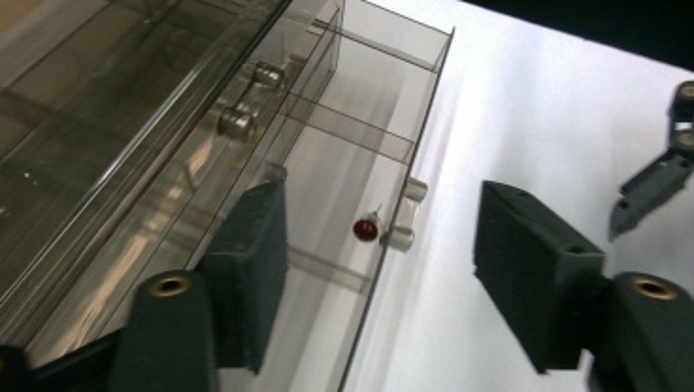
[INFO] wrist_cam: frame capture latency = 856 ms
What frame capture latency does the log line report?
856 ms
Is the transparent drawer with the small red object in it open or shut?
Open
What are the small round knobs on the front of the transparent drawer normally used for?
They are normally grasped in order to slide the drawer in or out.
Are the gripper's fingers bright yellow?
No, the gripper's fingers are dark in colour.
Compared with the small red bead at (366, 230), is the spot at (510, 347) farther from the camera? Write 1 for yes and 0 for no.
1
